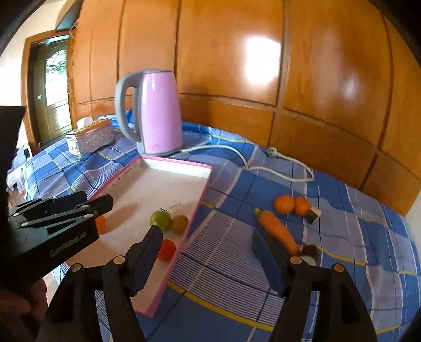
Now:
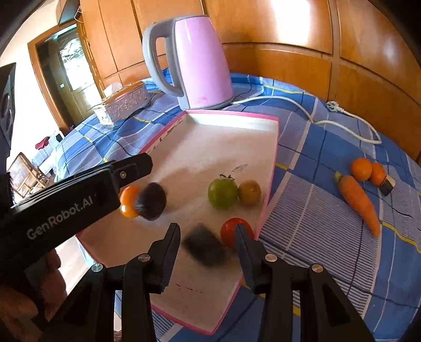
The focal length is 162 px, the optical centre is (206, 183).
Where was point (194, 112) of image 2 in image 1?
[147, 158]
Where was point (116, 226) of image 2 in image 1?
hidden
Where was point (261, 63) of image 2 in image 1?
[212, 113]
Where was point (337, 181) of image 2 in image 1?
[257, 215]
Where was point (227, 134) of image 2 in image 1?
[170, 178]
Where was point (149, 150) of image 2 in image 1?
[109, 186]
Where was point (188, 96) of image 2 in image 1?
[145, 143]
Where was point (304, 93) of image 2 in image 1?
[246, 142]
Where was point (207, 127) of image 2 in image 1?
[156, 171]
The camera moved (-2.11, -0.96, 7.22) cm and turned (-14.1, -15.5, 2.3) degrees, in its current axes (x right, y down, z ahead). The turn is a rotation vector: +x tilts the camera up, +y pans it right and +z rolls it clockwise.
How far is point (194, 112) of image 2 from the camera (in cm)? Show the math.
Match in image 1: (147, 158)
Lens distortion: too large to triangulate
Estimated depth ≈ 30.0 cm
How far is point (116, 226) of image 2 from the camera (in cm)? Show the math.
Match in image 1: hidden, so can't triangulate
Estimated depth ≈ 17.7 cm
